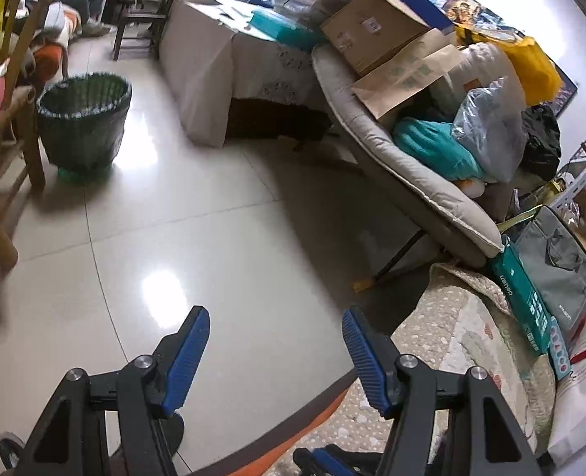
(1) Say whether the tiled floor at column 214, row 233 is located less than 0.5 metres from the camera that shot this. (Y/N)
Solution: N
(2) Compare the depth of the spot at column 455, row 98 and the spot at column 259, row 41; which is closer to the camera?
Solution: the spot at column 455, row 98
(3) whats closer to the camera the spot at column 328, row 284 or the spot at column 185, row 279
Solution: the spot at column 185, row 279
